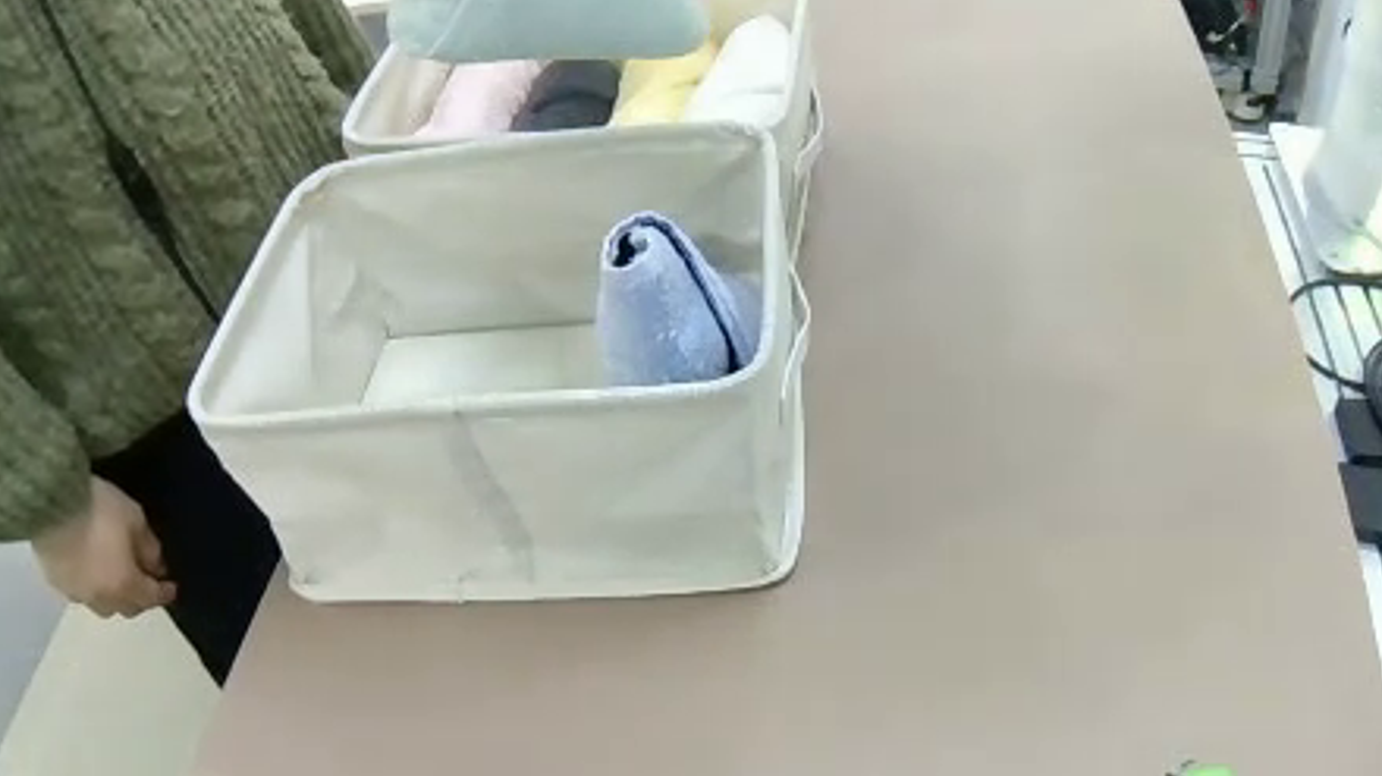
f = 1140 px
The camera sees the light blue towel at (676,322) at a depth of 49cm.
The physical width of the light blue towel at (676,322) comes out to 7cm.
